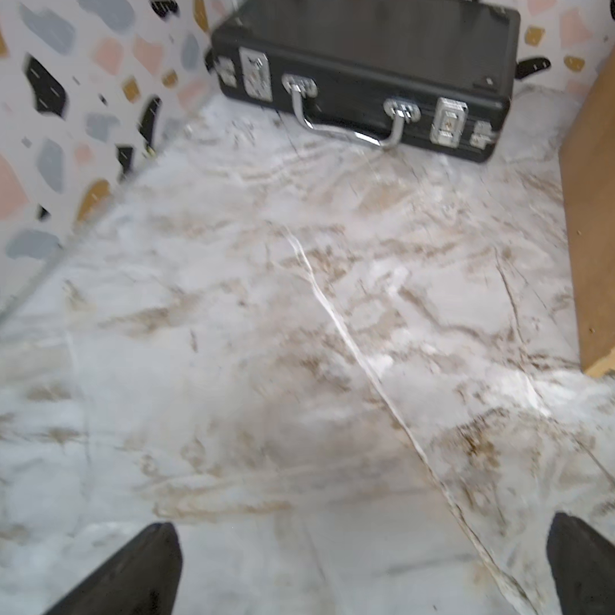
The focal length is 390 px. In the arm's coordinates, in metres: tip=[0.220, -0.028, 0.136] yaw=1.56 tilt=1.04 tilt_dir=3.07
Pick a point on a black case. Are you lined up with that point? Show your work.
Black case: at (380, 40)
Where the gripper would land, going straight down: (340, 562)
Offset right in the image ≈ 0.022 m
Offset up in the image ≈ 0.395 m
Image right, in the arm's axes = (cos(yaw), sin(yaw)) = (cos(1.56), sin(1.56)) = (0.011, 1.000)
Image up, in the arm's axes = (-sin(yaw), cos(yaw)) = (-1.000, 0.011)
Move = offset right * image right + offset up * image up = 0.022 * (0.011, 1.000) + 0.395 * (-1.000, 0.011) = (-0.395, 0.026) m
Goal = tip + move = (0.220, -0.028) + (-0.395, 0.026) = (-0.175, -0.002) m
Length of the move = sqrt((-0.395)^2 + 0.026^2) = 0.396 m
Lined up (within 0.02 m)? 0.396 >= 0.02, so no
